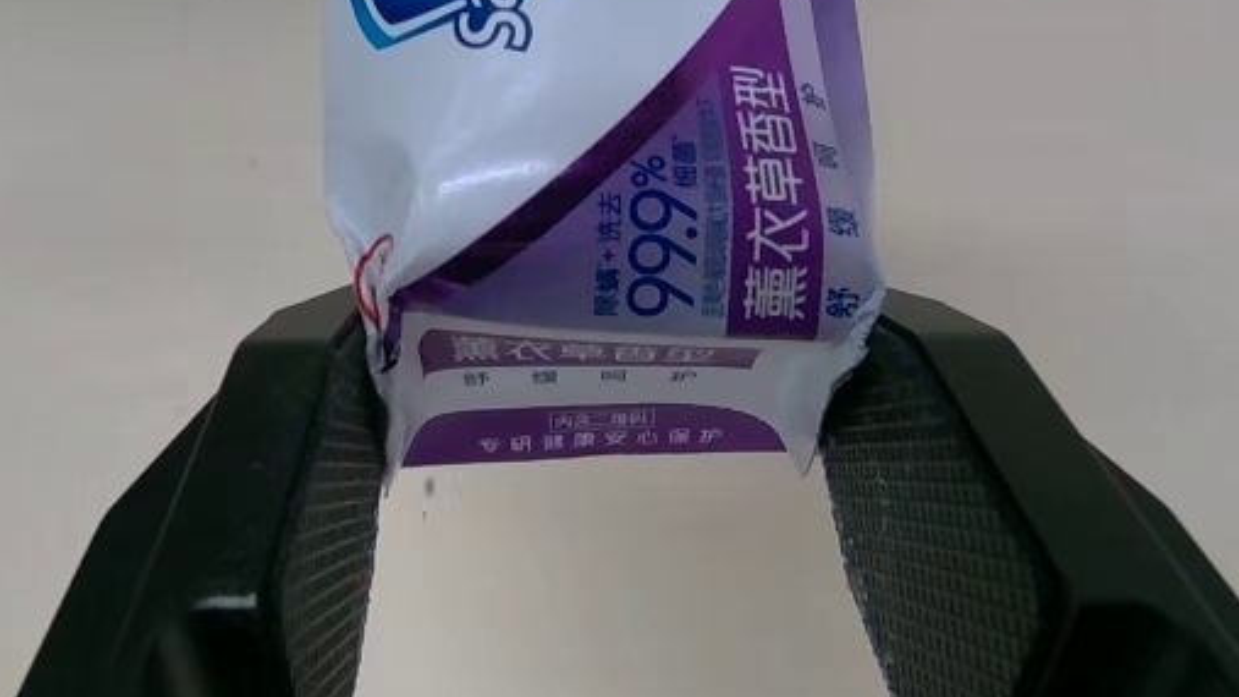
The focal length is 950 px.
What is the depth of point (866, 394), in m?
0.086
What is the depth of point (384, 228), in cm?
8.1
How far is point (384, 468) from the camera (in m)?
0.097
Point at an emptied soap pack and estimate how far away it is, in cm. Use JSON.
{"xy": [602, 116], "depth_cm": 7.9}
